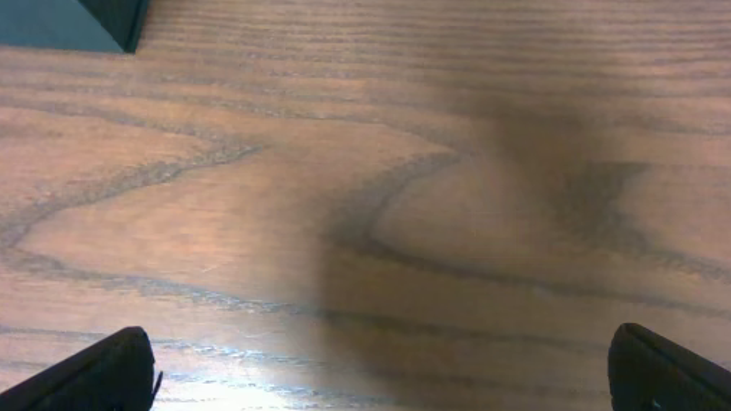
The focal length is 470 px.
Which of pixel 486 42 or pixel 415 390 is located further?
pixel 486 42

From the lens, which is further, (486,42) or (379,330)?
(486,42)

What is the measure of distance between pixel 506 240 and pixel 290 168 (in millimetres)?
92

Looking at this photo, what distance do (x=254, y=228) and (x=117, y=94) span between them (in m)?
0.09

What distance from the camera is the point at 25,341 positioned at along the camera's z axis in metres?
0.18

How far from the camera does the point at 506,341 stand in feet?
0.57

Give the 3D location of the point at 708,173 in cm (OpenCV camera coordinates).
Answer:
(14.2, -1.3, 18.9)

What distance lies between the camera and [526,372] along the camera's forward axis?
17.2cm

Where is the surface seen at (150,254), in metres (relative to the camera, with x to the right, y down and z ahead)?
(-0.084, 0.019, 0.185)

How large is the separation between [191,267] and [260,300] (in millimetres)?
30

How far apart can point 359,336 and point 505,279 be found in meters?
0.06

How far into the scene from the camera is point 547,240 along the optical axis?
0.602ft

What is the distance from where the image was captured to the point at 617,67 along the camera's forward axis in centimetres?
20.2

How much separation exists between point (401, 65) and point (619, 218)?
110 mm

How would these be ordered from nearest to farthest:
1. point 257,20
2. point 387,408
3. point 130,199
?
1. point 387,408
2. point 130,199
3. point 257,20

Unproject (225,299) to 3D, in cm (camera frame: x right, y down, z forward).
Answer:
(-5.3, 3.6, 18.0)

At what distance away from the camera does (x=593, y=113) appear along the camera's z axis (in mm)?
197

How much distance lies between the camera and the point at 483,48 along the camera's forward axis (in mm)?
206

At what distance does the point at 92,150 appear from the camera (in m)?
0.20

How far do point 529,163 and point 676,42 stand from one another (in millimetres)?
93

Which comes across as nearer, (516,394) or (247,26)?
(516,394)

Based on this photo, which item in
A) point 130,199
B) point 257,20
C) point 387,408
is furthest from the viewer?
point 257,20

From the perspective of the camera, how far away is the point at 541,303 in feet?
0.58
